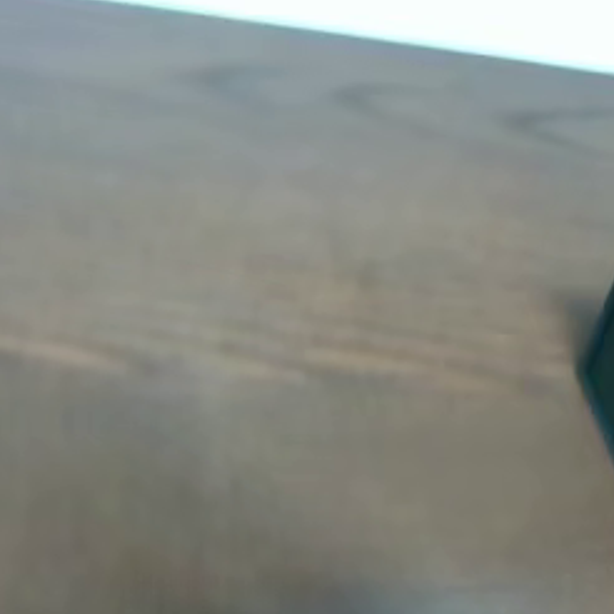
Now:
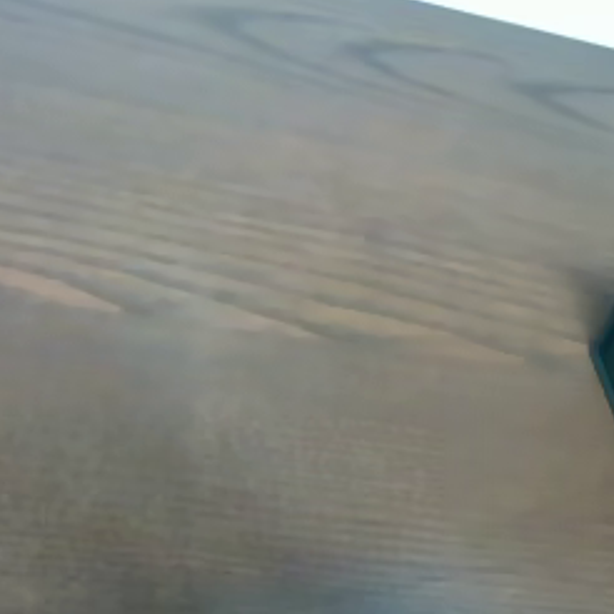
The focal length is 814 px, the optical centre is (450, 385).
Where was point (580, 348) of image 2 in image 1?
[566, 369]
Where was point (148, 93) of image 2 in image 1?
[148, 158]
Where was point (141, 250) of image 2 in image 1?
[149, 310]
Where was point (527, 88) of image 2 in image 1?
[508, 119]
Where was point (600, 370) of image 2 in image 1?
[586, 390]
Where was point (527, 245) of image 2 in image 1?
[513, 274]
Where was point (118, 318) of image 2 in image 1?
[132, 376]
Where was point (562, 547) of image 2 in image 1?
[556, 562]
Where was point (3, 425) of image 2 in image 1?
[34, 484]
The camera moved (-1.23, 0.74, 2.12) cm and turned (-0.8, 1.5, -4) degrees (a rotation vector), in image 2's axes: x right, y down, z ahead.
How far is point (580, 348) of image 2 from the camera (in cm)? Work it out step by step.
In image 1: (566, 369)
Lens distortion: small
With the camera's turn undone = (566, 369) rotated by (0.8, -1.5, 4) degrees = (546, 365)
Parallax in x = 546 - 580 = -34 px
Pixels from centre = 546 - 450 = 96 px
Depth = (focal length * move right - pixels from centre * move ahead) / parallax = (814 * (-1.23) - 96 * 2.12) / (-34) = (-1001.22 - 203.52) / (-34) = -1204.74 / (-34) = 35.4 cm
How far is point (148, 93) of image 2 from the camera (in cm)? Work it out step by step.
In image 1: (148, 158)
Lens distortion: small
With the camera's turn undone = (148, 158) rotated by (0.8, -1.5, 4) degrees = (139, 122)
Parallax in y = 122 - 93 = 29 px
Pixels from centre = 122 - 385 = -263 px
Depth = (focal length * move down - pixels from centre * move ahead) / parallax = (814 * 0.74 - (-263) * 2.12) / 29 = (602.36 - (-557.56)) / 29 = 1159.92 / 29 = 40.0 cm
